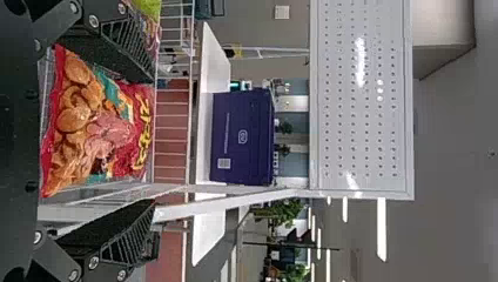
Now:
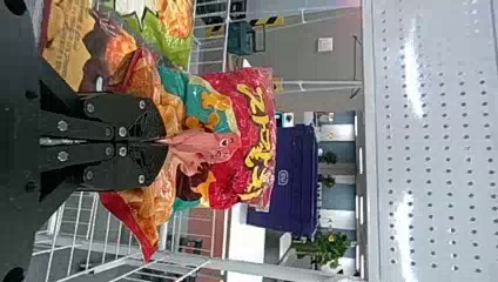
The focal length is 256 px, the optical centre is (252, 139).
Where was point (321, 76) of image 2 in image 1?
[277, 44]
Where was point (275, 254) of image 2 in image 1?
[235, 218]
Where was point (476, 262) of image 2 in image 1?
[380, 169]
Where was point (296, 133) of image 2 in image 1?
[255, 96]
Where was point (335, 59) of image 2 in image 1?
[290, 26]
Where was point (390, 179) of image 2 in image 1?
[327, 114]
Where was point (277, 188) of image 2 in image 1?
[238, 146]
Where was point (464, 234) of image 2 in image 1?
[374, 151]
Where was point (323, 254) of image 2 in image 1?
[279, 216]
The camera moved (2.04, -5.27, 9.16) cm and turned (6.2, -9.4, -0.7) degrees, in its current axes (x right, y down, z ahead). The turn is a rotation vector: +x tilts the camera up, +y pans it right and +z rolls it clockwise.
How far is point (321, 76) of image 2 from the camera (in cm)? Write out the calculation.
Same point in image 1: (277, 44)
Lens distortion: small
Corrected for the turn = (277, 44) rotated by (-6.2, 9.4, 0.7) degrees = (320, 73)
Parallax in y = 73 − 76 = -3 px, too small to triangulate
Estimated depth ≈ 216.1 cm
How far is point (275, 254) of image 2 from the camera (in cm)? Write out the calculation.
Same point in image 1: (235, 218)
Lens distortion: small
Corrected for the turn = (235, 218) rotated by (-6.2, 9.4, 0.7) degrees = (276, 250)
Parallax in y = 250 − 254 = -4 px, too small to triangulate
Estimated depth ≈ 611.6 cm
